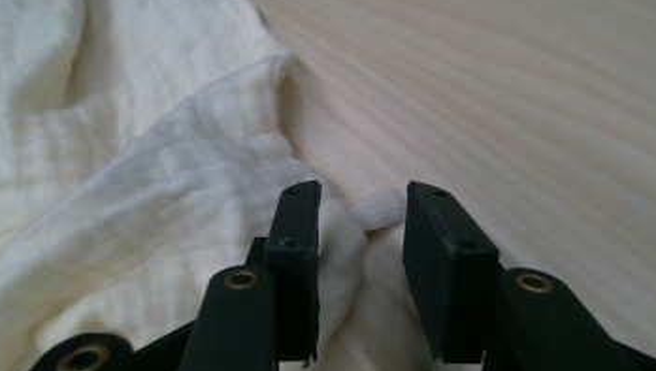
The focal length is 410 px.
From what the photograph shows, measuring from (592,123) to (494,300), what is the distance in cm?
9.4

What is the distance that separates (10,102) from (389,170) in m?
0.136

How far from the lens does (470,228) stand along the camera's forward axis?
7.4cm

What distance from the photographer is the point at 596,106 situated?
0.133 metres

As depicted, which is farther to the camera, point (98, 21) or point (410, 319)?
point (98, 21)

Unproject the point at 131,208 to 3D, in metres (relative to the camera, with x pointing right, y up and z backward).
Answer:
(-0.047, -0.005, -0.097)

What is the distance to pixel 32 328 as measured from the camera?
3.61 inches

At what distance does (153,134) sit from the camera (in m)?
0.115

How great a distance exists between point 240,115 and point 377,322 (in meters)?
0.074

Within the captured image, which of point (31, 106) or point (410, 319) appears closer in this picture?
point (410, 319)

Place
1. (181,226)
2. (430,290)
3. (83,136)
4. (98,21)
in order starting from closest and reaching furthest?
(430,290), (181,226), (83,136), (98,21)

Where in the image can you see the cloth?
(112, 147)

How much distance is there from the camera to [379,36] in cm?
16.1

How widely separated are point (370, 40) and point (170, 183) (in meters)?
0.099

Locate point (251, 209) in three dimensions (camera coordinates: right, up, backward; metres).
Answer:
(-0.019, -0.006, -0.100)

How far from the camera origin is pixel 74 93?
16.4 cm

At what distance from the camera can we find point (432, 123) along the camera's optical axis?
5.41 inches

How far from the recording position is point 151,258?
97mm
